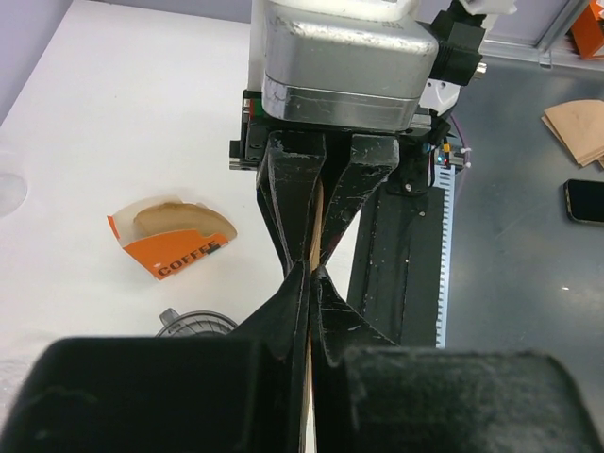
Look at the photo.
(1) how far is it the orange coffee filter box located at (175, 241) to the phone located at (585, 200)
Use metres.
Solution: 0.683 m
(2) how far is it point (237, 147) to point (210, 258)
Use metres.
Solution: 0.423 m
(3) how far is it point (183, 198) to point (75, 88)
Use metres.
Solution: 0.350 m
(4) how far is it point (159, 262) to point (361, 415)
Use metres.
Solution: 0.566 m
